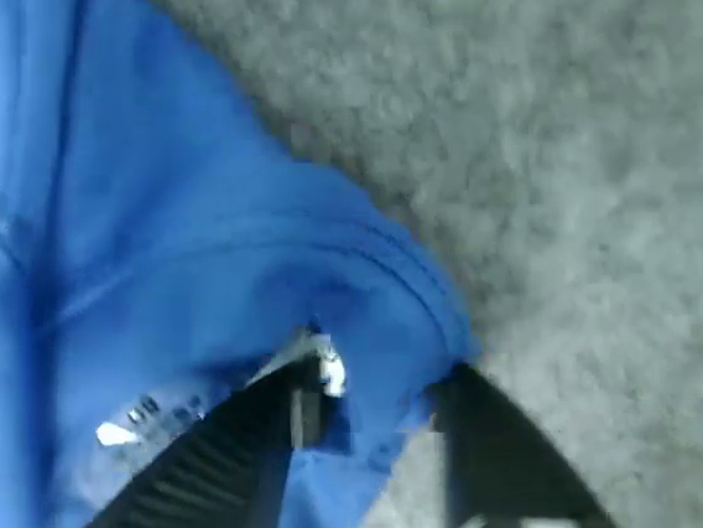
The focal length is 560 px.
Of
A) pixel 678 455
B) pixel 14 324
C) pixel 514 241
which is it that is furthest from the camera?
pixel 678 455

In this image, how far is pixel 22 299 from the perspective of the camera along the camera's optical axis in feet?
0.272

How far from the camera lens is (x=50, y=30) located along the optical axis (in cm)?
8.0

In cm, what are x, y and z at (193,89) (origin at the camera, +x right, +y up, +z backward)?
(-2.6, 2.8, -9.1)

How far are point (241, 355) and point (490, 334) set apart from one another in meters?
0.055

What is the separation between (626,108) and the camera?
105 mm

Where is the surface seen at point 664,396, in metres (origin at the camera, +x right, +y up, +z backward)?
(0.073, -0.031, -0.131)

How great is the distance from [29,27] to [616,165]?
10.2cm

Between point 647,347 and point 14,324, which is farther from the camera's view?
point 647,347

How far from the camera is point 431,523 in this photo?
14.3 centimetres

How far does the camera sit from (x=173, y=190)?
0.094 m

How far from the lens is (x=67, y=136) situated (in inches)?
3.36

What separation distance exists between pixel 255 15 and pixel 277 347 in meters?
0.057

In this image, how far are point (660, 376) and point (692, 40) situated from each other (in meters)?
0.072

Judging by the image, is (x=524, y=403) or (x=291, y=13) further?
(x=524, y=403)

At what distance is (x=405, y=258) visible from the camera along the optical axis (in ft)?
0.336

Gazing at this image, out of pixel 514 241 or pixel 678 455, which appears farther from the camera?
pixel 678 455

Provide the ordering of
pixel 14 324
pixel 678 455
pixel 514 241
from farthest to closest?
pixel 678 455 > pixel 514 241 > pixel 14 324

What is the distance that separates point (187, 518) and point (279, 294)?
0.038 m

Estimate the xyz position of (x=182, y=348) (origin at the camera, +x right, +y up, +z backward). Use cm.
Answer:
(-3.0, -1.5, -9.9)

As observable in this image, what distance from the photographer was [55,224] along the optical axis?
0.287 feet

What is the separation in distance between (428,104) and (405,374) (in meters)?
0.050

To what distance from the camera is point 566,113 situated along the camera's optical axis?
10.5 cm
